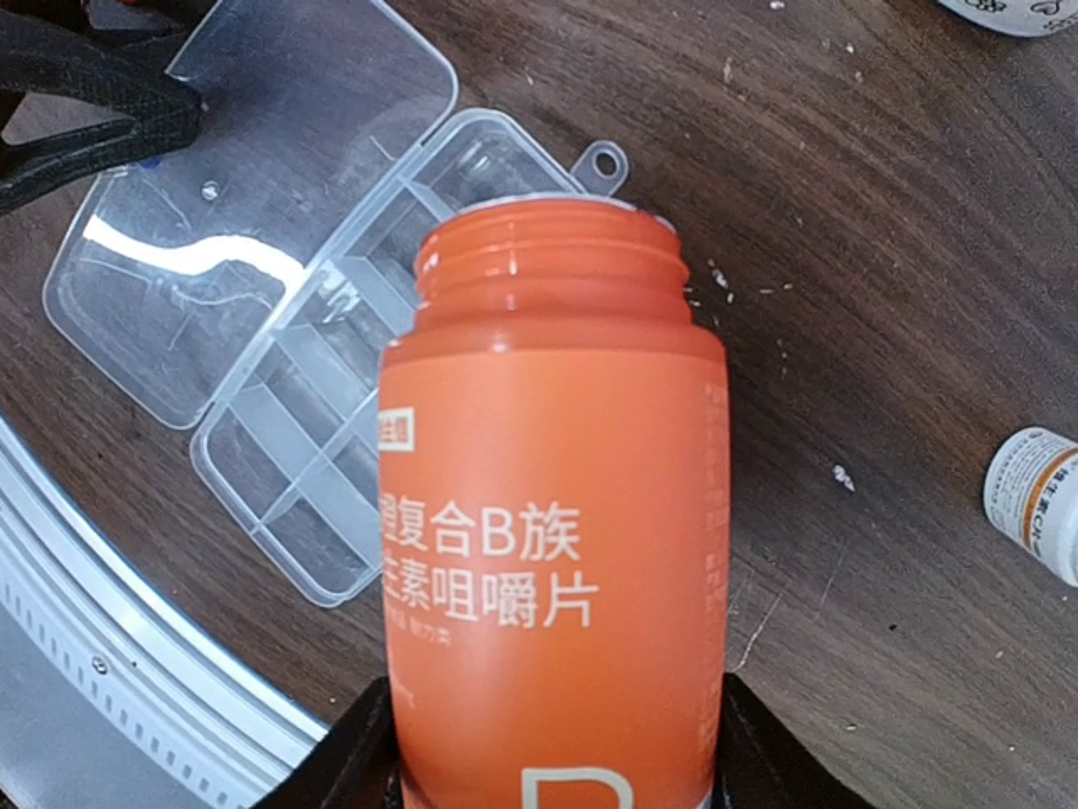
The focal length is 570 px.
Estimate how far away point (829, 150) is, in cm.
12.0
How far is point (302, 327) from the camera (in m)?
0.148
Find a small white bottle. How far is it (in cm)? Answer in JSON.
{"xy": [1031, 484], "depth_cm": 10.8}
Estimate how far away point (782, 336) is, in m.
0.132
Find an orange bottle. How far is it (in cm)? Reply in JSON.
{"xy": [556, 413], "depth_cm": 6.1}
